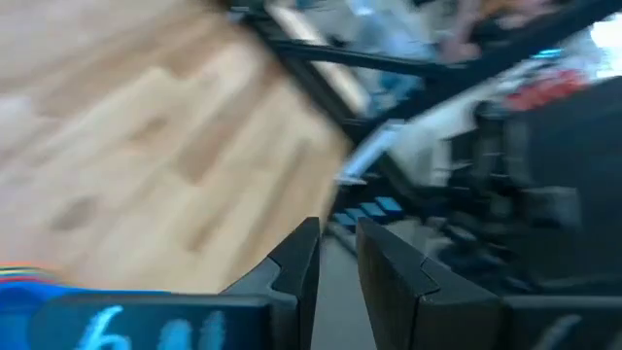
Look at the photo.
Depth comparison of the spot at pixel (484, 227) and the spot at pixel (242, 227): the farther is the spot at pixel (484, 227).
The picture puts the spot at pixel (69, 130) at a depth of 29.7 cm.
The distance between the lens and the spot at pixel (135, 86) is 35.9 cm.
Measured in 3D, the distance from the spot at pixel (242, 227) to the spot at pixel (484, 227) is 55.3 cm.
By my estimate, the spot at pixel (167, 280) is 31.2 cm from the camera.
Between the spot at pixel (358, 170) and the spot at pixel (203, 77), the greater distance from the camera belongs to the spot at pixel (358, 170).
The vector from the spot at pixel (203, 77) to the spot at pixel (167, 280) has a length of 27.1 cm.
